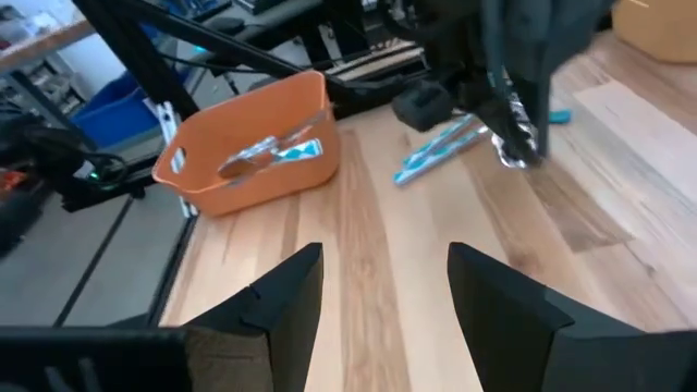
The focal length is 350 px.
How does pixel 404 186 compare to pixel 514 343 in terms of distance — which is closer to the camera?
pixel 514 343

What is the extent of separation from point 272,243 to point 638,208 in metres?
0.31

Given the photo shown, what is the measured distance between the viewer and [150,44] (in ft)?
1.35

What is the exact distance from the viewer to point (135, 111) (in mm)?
2005

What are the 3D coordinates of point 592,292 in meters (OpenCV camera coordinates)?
(0.155, 0.061, 0.226)

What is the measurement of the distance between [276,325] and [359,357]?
207 mm

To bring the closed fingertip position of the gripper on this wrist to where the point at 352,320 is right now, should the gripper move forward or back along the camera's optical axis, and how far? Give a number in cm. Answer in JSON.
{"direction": "forward", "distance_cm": 16.2}

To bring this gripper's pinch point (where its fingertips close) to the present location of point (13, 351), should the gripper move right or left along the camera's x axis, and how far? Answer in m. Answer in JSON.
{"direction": "left", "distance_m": 0.044}

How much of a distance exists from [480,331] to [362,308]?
0.20 metres

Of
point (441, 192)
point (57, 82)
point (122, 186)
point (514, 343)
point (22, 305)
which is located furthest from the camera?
point (57, 82)

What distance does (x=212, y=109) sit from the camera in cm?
45.6

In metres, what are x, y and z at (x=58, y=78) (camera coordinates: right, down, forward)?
(-2.453, -0.986, 2.900)

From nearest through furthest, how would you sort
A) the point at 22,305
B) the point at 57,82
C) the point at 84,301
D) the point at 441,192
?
the point at 441,192 → the point at 84,301 → the point at 22,305 → the point at 57,82

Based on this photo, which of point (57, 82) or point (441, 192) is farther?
point (57, 82)

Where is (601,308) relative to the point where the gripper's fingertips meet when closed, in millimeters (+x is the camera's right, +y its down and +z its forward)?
(144, 51, 109)

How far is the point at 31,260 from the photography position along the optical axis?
2.16 meters

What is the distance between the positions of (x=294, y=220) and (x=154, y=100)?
0.835 feet

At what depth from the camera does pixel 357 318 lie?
0.886ft

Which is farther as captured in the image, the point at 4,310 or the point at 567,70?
the point at 4,310

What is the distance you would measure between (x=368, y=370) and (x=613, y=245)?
190 mm

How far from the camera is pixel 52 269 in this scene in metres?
2.01

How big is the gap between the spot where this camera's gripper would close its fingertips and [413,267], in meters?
0.18

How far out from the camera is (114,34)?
0.39 metres

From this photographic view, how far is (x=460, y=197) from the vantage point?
0.32 m

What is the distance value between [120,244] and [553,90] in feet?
7.26

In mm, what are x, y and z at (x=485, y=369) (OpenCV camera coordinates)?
(31, 40, 82)

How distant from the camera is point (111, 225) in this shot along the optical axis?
213.5 cm
